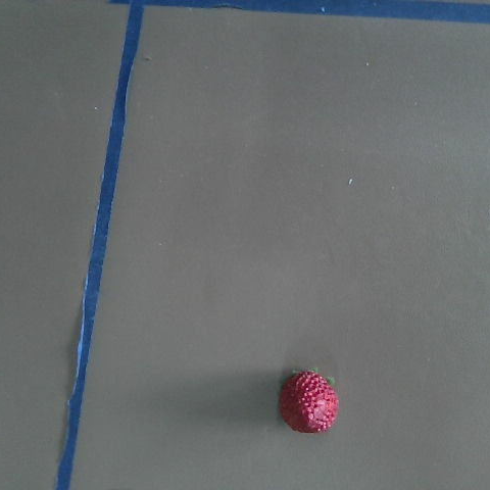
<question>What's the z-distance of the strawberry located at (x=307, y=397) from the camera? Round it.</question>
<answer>24 cm</answer>
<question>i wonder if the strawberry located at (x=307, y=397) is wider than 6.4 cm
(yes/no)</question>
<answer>no</answer>
